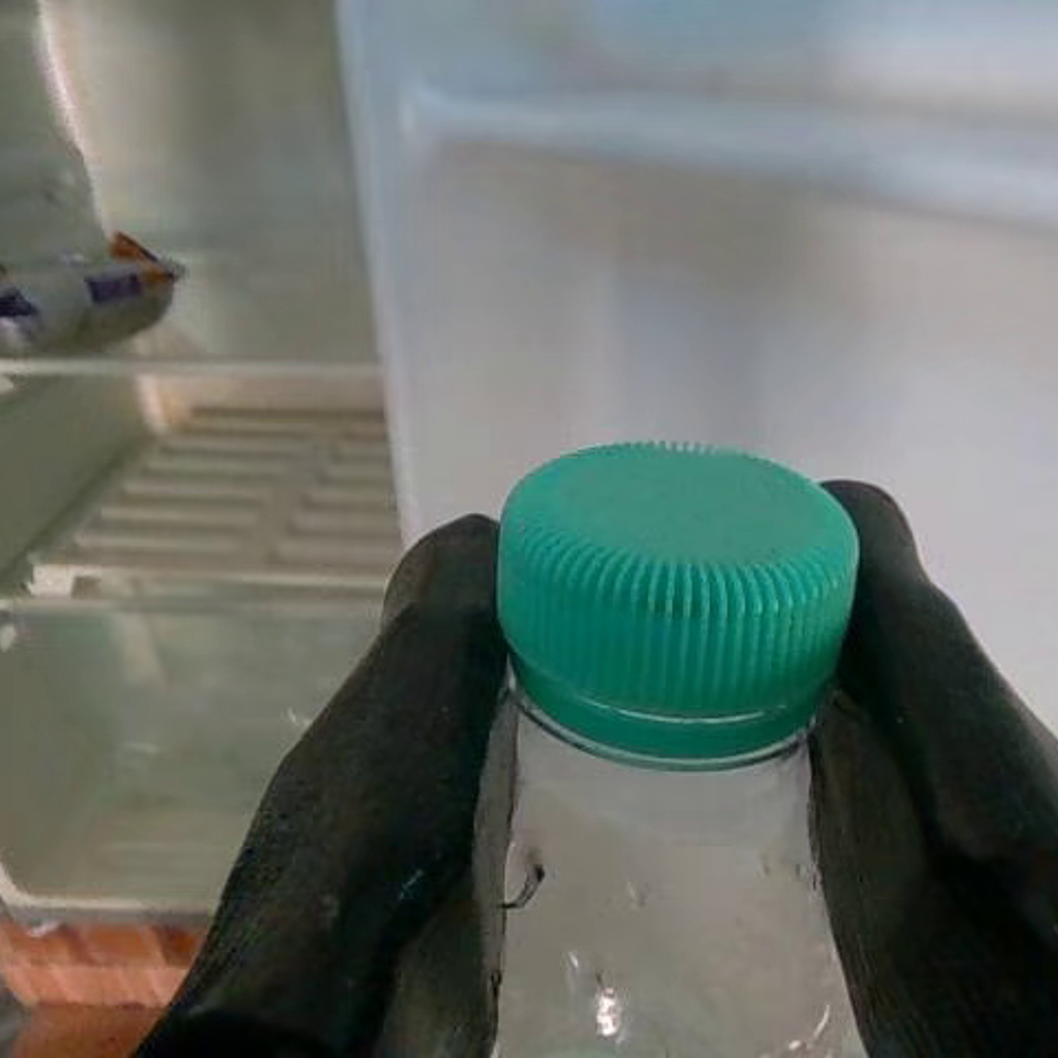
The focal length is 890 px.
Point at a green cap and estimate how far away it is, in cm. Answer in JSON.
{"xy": [675, 591], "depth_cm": 6.5}
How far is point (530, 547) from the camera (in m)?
0.072
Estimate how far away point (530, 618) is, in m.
0.071
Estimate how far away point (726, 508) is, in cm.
7.6
